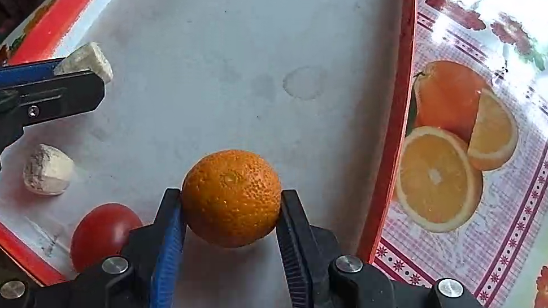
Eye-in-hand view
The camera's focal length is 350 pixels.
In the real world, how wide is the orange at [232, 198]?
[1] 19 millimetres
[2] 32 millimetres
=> [2] 32 millimetres
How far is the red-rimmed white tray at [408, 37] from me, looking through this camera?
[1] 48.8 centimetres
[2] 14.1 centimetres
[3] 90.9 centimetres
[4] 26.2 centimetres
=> [2] 14.1 centimetres
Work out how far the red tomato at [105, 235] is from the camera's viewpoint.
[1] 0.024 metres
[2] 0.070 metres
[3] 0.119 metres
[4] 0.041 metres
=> [3] 0.119 metres
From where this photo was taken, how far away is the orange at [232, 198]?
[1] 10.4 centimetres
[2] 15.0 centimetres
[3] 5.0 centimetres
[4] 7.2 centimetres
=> [1] 10.4 centimetres
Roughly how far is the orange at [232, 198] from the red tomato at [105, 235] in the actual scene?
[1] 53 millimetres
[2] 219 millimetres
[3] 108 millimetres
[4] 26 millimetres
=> [1] 53 millimetres
